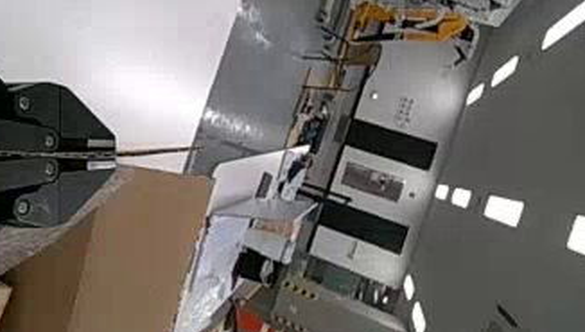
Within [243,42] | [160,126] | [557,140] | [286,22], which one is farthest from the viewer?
[557,140]

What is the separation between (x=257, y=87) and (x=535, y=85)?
4133 mm

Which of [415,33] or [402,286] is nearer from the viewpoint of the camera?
[415,33]

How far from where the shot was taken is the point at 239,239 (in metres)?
1.385

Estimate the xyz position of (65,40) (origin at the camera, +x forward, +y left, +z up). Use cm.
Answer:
(32.0, 19.6, 10.9)

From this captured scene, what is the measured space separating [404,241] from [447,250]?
303.7 cm

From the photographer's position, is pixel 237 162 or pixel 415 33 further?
pixel 415 33

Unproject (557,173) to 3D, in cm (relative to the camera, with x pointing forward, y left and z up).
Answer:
(387.8, -255.5, -6.6)

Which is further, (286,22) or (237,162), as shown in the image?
(286,22)

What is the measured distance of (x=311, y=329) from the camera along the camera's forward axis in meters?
7.783

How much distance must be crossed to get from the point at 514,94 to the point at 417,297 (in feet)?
13.754

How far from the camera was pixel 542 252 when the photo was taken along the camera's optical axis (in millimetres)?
3611

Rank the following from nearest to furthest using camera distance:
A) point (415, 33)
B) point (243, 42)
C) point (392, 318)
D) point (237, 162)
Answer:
point (237, 162)
point (243, 42)
point (415, 33)
point (392, 318)

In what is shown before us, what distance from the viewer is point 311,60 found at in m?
4.421

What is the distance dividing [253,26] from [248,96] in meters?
0.564

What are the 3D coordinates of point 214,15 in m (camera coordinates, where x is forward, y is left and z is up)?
(0.536, 0.111, 0.214)

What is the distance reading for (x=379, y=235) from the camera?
9.953m

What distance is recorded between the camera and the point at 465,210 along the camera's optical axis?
657.4cm

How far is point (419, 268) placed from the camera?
8639 mm

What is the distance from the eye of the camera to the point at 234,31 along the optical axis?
2.466m

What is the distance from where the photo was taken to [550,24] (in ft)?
17.974

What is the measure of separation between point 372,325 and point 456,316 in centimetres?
265.5

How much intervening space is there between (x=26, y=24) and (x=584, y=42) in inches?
209.21
